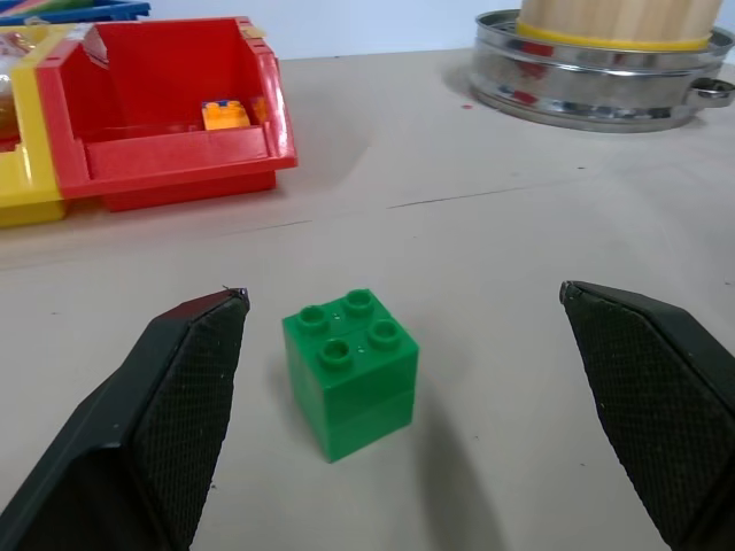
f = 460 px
**Depth to the spot located at column 348, row 371, please.**
approximately 12.4 cm

**The point at column 45, row 462 closer than 4 cm to the lens?**
no

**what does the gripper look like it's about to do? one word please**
grasping

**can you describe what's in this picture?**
a green studded toy block sits on a pale, scuffed table between two black gripper fingers. behind it on the left are red and yellow plastic bins, with a small orange piece inside the red one. at the back right there's a round shiny metal object with something wooden on top.

**What's the camera depth reading for the point at column 369, row 397?**
approximately 13.0 cm

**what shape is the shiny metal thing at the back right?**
round, like a shallow ring

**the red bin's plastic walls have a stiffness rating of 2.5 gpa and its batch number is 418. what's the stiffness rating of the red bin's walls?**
2.5 gpa

